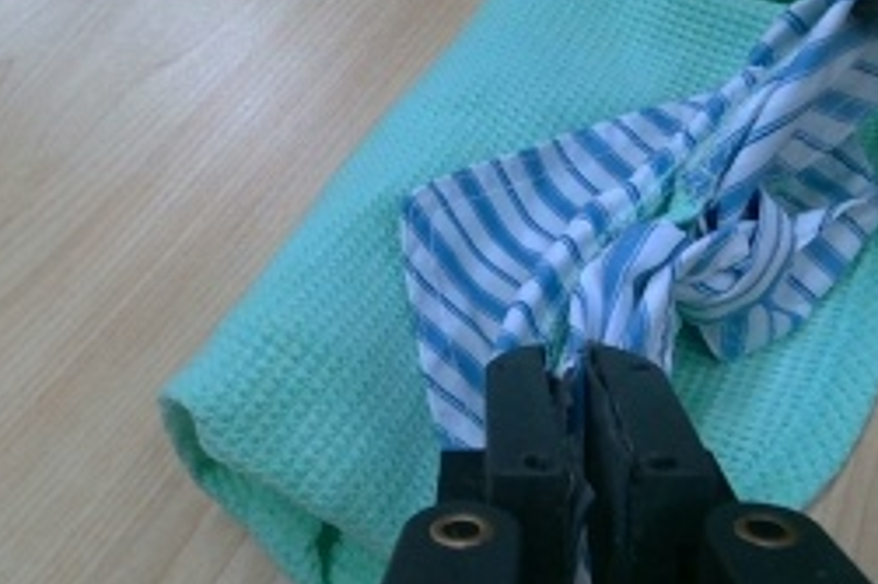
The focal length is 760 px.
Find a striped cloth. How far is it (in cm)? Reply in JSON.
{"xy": [690, 215], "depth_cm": 12.8}
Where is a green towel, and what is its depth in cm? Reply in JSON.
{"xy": [613, 29], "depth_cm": 18.5}
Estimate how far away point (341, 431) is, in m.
0.134
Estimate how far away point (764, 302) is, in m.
0.151
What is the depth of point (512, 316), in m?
0.138
